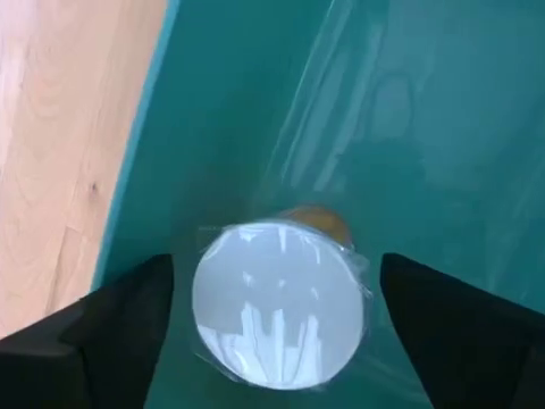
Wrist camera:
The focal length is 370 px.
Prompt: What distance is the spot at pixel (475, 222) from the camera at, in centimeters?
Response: Maybe 14.2 centimetres.

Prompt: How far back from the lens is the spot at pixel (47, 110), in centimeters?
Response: The camera is 17.9 centimetres from the spot at pixel (47, 110).

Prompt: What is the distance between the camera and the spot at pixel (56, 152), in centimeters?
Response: Approximately 18.1 centimetres.

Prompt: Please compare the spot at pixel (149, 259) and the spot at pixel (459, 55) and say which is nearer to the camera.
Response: Should be the spot at pixel (149, 259).

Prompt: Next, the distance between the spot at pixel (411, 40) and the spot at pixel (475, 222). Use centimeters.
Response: About 7.2 centimetres apart.

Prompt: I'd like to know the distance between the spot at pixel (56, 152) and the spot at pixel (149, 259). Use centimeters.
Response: roughly 11.9 centimetres

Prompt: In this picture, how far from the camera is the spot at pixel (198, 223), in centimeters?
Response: 12.1 centimetres, roughly.

